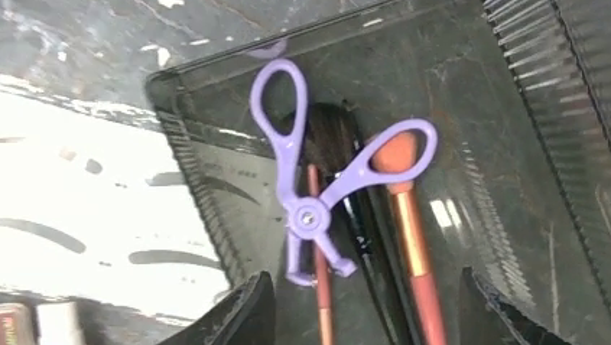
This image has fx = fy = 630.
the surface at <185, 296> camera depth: 291 mm
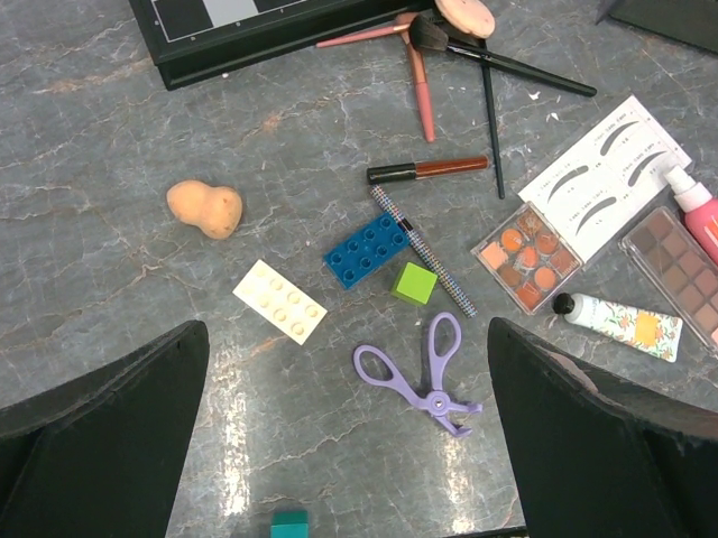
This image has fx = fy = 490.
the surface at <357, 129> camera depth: 402 mm
